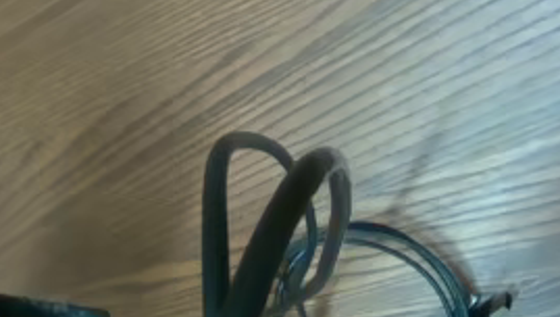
**What's the camera's distance to the point at 100,174? Give it in centimetres. Roughly is fine.**
50 cm, roughly.

**Distance from camera to the point at 55,234: does it exceed 40 cm? Reply YES or NO.**
YES

**distance camera the point at 469,222
Give it in centimetres. Roughly is fine.**
That's 40 cm.

